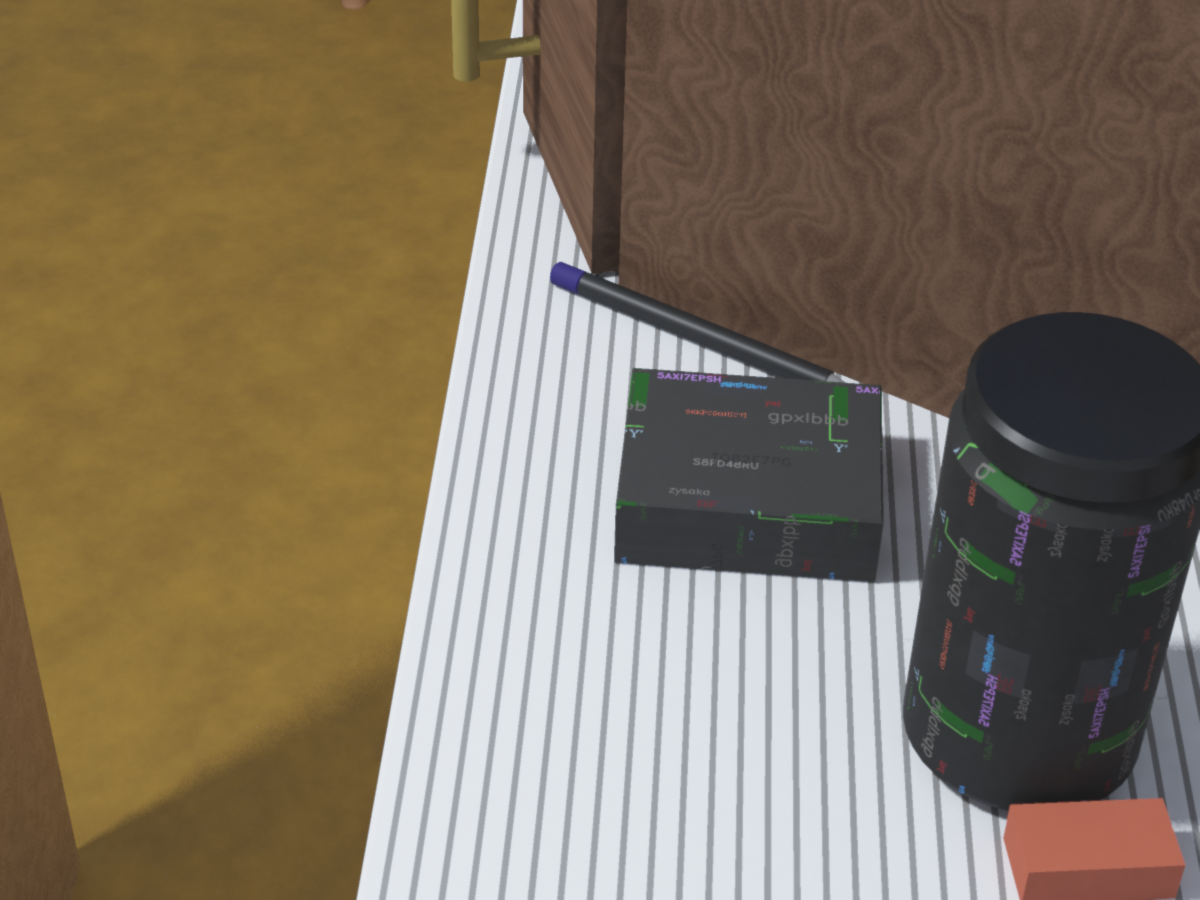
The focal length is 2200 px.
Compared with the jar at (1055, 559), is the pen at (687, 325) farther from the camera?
Yes
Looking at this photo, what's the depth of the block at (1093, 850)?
63.5 cm.
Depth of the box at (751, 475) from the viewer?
73.6 cm, roughly.
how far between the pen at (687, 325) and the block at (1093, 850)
Just about 27.7 cm.
